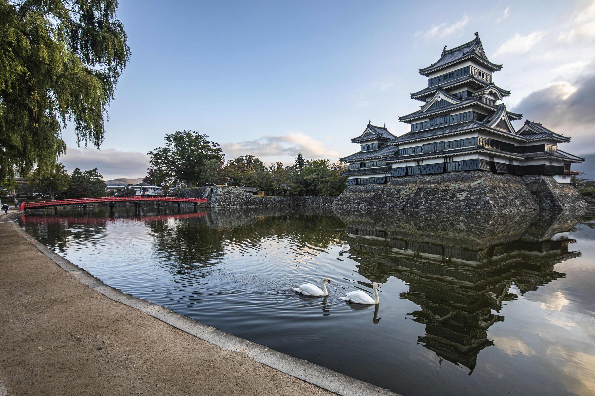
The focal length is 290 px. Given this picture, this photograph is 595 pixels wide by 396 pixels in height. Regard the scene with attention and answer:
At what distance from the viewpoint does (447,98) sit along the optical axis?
30.8 metres

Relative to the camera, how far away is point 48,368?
3.16 meters

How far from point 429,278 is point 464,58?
3179cm

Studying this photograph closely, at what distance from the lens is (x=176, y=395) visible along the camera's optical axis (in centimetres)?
276

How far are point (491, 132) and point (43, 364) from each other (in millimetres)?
33895

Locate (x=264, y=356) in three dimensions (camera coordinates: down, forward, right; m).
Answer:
(1.96, 3.53, -0.41)

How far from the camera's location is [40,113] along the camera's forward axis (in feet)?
28.0

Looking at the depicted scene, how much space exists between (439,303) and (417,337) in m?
1.75

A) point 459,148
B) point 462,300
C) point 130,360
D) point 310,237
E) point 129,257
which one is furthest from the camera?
point 459,148

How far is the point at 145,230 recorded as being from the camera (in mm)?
19219

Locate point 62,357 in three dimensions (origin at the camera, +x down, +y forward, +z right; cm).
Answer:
(190, 339, -279)

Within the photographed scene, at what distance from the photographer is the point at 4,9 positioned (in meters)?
7.06

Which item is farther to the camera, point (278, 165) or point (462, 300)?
point (278, 165)

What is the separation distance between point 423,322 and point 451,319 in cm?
57

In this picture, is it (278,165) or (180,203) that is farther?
(278,165)

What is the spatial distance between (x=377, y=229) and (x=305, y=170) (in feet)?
142

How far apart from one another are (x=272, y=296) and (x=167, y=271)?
4195 mm

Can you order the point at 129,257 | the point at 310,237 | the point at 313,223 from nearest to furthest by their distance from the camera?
the point at 129,257, the point at 310,237, the point at 313,223

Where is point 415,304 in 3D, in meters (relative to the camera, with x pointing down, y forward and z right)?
(2.28, 6.12, 2.53)

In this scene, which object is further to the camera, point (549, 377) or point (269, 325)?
point (269, 325)

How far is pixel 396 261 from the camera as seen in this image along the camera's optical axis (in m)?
9.73

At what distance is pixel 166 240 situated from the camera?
1503 centimetres

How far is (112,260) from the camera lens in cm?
1056
